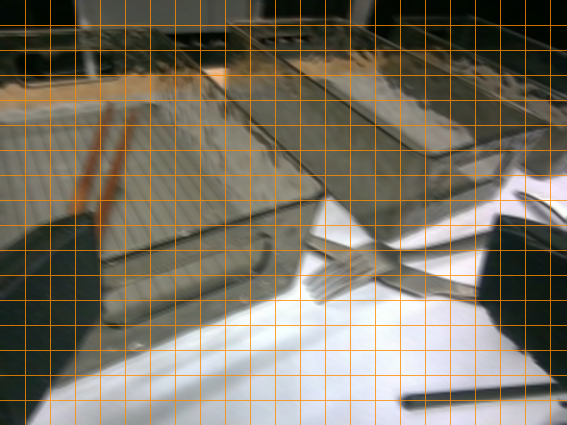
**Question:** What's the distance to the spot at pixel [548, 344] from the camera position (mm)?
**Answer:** About 73 millimetres.

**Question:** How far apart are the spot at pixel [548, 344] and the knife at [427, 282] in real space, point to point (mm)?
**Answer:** About 197 millimetres.

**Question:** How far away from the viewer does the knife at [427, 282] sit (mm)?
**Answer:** About 263 millimetres.

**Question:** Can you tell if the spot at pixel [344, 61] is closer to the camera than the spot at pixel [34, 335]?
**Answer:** No.

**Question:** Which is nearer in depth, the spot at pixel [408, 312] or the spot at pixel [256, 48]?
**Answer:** The spot at pixel [408, 312].

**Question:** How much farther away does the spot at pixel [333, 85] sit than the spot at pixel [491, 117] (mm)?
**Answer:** About 143 millimetres.

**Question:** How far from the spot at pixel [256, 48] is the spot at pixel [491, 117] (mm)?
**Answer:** About 217 millimetres.

